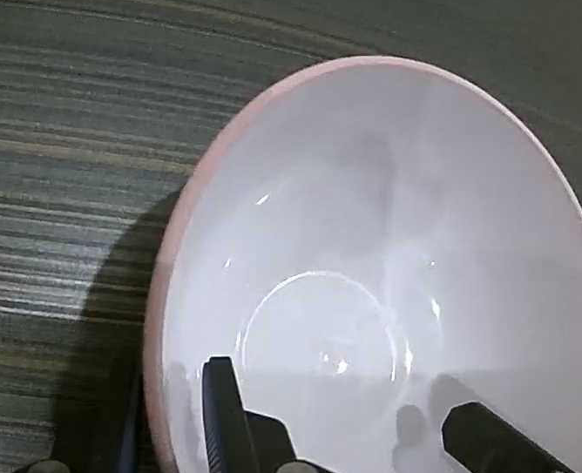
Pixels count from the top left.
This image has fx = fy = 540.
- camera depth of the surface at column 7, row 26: 17 cm
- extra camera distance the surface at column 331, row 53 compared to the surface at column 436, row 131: 5 cm
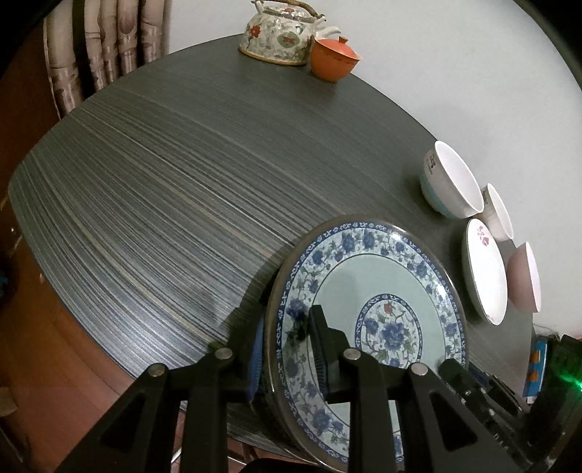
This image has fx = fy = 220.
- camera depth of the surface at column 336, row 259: 16 cm
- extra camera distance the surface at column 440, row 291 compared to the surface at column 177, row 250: 4 cm
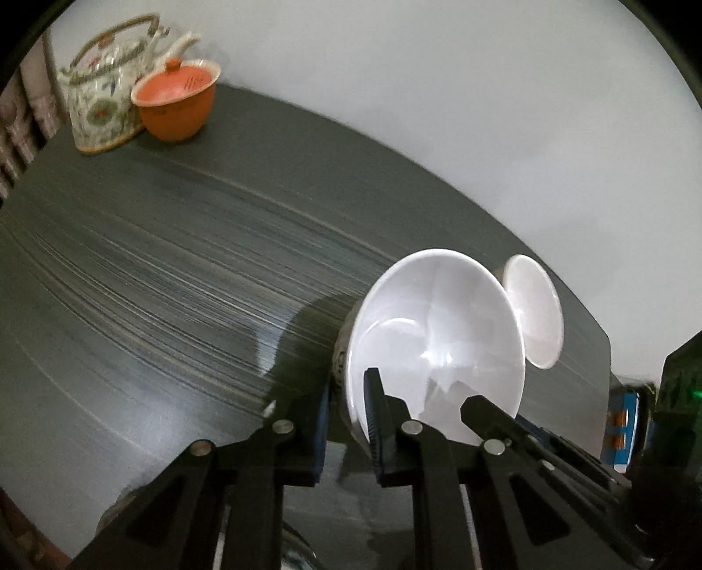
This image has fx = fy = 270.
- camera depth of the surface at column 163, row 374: 15 cm
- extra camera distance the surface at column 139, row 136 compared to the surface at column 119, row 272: 3 cm
